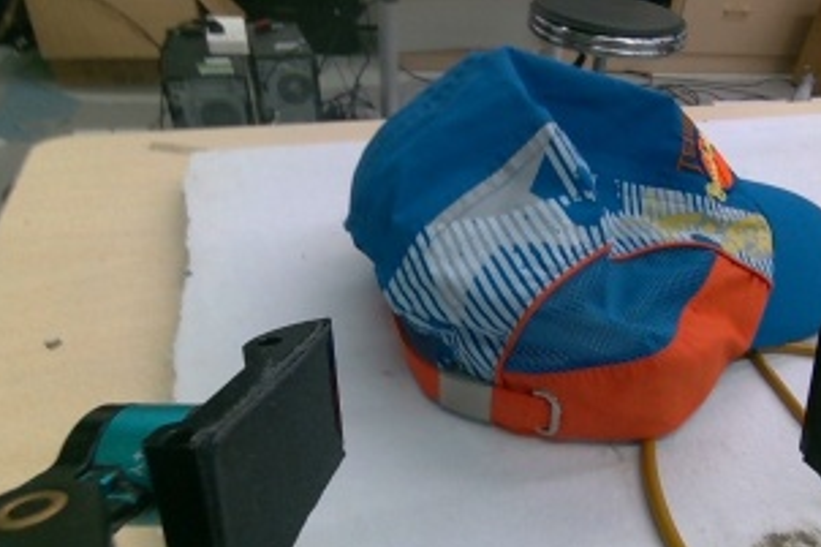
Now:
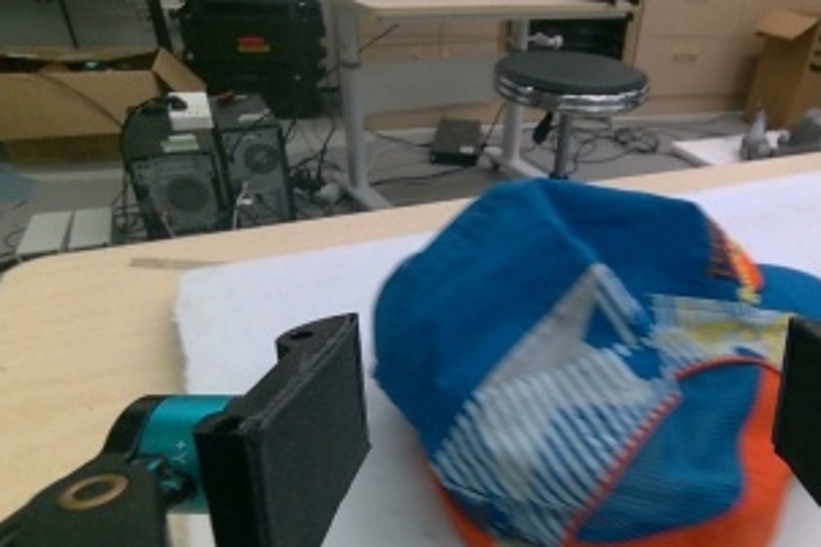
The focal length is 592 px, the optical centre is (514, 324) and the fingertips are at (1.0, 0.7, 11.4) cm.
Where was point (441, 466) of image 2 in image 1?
[392, 293]
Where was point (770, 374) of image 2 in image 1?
[726, 261]
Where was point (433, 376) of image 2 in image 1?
[391, 214]
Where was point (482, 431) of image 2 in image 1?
[427, 259]
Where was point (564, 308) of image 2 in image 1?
[515, 161]
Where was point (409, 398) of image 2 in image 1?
[371, 237]
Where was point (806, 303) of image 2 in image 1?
[778, 211]
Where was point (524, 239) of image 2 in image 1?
[486, 97]
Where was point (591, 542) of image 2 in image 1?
[519, 371]
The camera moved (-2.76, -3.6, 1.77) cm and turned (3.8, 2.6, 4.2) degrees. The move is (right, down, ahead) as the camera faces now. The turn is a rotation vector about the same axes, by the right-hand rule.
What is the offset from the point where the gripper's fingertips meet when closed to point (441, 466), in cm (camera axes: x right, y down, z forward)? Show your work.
In image 1: (392, 293)
Lens distortion: small
Without the rotation = (392, 293) rotated by (-3.8, -2.6, -4.2) degrees = (363, 342)
Shift in y = 342 - 466 = -124 px
Pixels from centre = 342 - 324 = 18 px
Depth = (focal length * move down - pixels from centre * move ahead) / shift = (592 * (-3.6) - 18 * 1.77) / (-124) = (-2131.2 - 31.86) / (-124) = -2163.06 / (-124) = 17.4 cm
Right of the camera = (x - centre x) * depth / focal length = (441 - 514) * 17.4 / 592 = -2.1 cm
Down from the camera = (y - centre y) * depth / focal length = (466 - 324) * 17.4 / 592 = 4.2 cm
Offset = (right, down, depth) - fingertips = (-2.1, 4.2, 17.4) - (1.0, 0.7, 11.4) = (-3.1, 3.5, 6.0) cm
Would the fingertips close on that exact spot? no
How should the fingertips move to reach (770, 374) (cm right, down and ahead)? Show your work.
In image 1: (726, 261)
Lens distortion: small
Without the rotation = (726, 261) rotated by (-3.8, -2.6, -4.2) degrees = (691, 287)
Shift in y = 287 - 374 = -87 px
Pixels from centre = 287 - 324 = -37 px
Depth = (focal length * move down - pixels from centre * move ahead) / shift = (592 * (-3.6) - (-37) * 1.77) / (-87) = (-2131.2 - (-65.49)) / (-87) = -2065.71 / (-87) = 23.7 cm
Right of the camera = (x - centre x) * depth / focal length = (770 - 514) * 23.7 / 592 = 10.2 cm
Down from the camera = (y - centre y) * depth / focal length = (374 - 324) * 23.7 / 592 = 2.0 cm
Offset = (right, down, depth) - fingertips = (10.2, 2.0, 23.7) - (1.0, 0.7, 11.4) = (9.2, 1.3, 12.3) cm
Would the fingertips close on that exact spot? no
